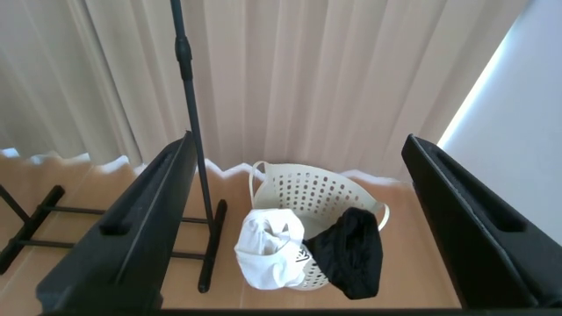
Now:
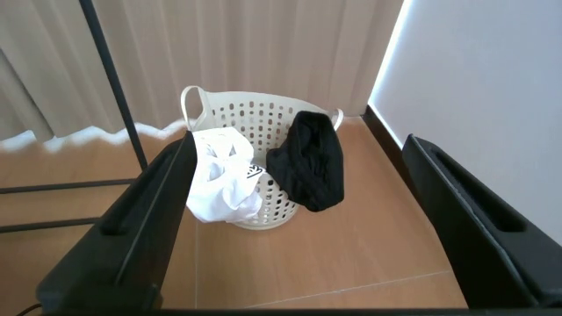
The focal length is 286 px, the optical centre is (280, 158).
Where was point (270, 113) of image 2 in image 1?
[323, 184]
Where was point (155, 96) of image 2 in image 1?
[226, 145]
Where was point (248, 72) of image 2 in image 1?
[309, 136]
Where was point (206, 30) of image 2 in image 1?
[278, 101]
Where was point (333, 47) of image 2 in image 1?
[391, 124]
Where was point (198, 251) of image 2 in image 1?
[242, 297]
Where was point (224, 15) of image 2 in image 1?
[296, 90]
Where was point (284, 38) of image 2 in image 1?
[346, 112]
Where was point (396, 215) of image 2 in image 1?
[428, 298]
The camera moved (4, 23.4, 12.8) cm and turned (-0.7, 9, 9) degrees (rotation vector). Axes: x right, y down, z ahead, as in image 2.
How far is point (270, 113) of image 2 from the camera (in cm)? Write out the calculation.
In image 1: (323, 184)
Lens distortion: small
Without the rotation = (323, 184) rotated by (0.7, -9, -9) degrees = (281, 177)
Disparity in y = 177 - 113 = 64 px
Pixels from centre = 177 - 158 = 19 px
Depth = (focal length · move down - pixels from centre · move ahead) / disparity = (286 · 23.4 - 19 · 12.8) / 64 = (6692.4 - 243.2) / 64 = 6449.2 / 64 = 100.8 cm
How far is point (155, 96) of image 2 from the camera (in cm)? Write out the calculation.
In image 1: (226, 145)
Lens distortion: small
Without the rotation = (226, 145) rotated by (0.7, -9, -9) degrees = (176, 153)
Disparity in y = 153 - 96 = 57 px
Pixels from centre = 153 - 158 = -5 px
Depth = (focal length · move down - pixels from centre · move ahead) / disparity = (286 · 23.4 - (-5) · 12.8) / 57 = (6692.4 - (-64)) / 57 = 6756.4 / 57 = 118.5 cm
